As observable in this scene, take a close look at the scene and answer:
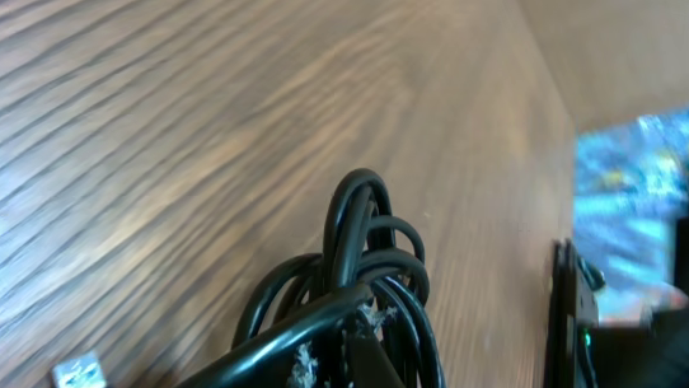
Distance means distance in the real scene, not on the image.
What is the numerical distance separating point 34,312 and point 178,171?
7.1 cm

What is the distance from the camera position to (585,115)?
0.840m

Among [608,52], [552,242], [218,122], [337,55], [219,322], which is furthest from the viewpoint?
[608,52]

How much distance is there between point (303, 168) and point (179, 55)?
0.084 meters

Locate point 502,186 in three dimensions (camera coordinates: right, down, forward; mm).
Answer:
(171, -9, 450)

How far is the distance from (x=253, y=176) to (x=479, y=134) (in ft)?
1.014

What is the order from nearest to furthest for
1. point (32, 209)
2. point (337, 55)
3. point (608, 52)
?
point (32, 209) < point (337, 55) < point (608, 52)

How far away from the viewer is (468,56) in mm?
473

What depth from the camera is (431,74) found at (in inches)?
15.18

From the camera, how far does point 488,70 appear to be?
515mm

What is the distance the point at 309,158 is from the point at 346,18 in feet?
0.420

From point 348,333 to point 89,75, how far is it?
143 mm

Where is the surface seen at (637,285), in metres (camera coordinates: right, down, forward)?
(0.731, 0.228, 1.044)

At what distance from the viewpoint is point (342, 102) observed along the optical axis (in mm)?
271

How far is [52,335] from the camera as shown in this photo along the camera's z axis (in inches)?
5.04

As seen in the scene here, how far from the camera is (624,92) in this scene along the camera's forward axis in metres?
0.786

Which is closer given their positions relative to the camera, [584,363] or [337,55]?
[337,55]

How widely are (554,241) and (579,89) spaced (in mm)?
427

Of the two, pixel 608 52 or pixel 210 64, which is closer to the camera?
pixel 210 64

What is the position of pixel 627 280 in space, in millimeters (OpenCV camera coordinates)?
(707, 216, 1046)

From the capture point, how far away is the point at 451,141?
0.382m

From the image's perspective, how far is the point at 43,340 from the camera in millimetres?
126
